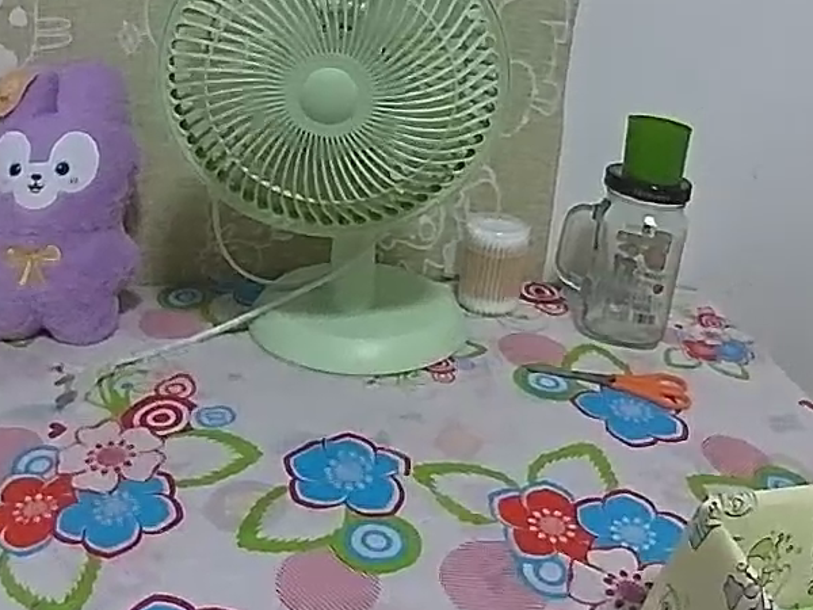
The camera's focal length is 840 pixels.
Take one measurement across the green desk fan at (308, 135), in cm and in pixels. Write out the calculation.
Actual size ≈ 19.9 cm
Edge pixels: (168, 111), (477, 164)
Size in the image = sqrt((477 - 168)^2 + (164 - 111)^2) = 314 px
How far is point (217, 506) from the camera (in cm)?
47.5
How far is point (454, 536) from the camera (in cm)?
46.1
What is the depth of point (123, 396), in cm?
56.9
